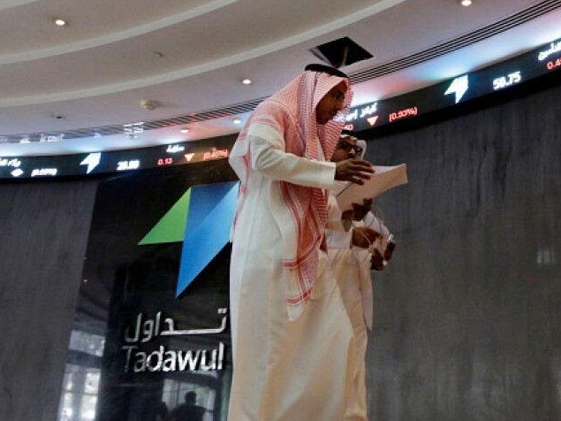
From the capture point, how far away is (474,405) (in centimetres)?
435

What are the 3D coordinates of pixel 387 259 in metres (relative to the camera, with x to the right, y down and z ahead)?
(0.40, 0.18, 2.42)

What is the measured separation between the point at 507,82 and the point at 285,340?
377cm

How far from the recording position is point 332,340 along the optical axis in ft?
6.03

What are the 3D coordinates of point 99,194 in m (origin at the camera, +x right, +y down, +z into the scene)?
(-1.97, -0.18, 7.19)

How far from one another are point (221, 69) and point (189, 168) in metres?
1.43

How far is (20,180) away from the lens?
24.7 ft

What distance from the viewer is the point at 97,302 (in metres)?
6.63

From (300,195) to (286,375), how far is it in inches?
20.1

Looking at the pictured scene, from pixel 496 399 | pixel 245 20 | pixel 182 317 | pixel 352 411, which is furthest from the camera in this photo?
pixel 182 317

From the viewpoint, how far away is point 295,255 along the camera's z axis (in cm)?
184

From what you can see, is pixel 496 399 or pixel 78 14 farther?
pixel 78 14

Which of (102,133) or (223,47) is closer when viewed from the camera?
(223,47)

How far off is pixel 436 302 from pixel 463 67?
189cm

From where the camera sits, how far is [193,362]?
591 cm

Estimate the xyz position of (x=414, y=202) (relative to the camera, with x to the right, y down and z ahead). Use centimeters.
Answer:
(108, -7, 523)

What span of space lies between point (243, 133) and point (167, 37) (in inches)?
145

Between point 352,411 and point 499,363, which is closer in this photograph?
point 352,411

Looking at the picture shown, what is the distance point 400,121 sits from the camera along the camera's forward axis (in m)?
5.48

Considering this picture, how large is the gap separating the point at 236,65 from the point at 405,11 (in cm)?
158

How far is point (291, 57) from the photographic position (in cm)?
535

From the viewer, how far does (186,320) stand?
6128 mm

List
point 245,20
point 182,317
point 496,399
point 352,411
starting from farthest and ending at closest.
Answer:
point 182,317, point 245,20, point 496,399, point 352,411
